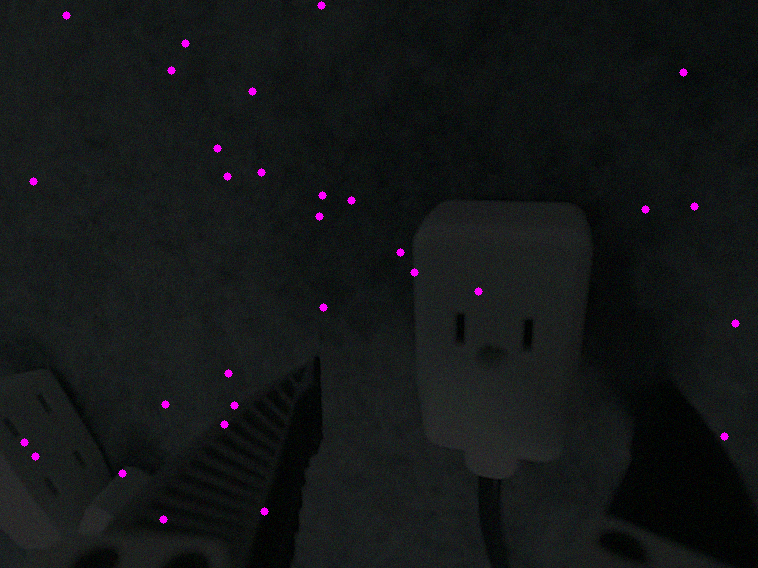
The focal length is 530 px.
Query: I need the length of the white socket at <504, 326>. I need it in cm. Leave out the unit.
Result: 5.8
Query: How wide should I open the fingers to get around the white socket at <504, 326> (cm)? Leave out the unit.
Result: 3.0
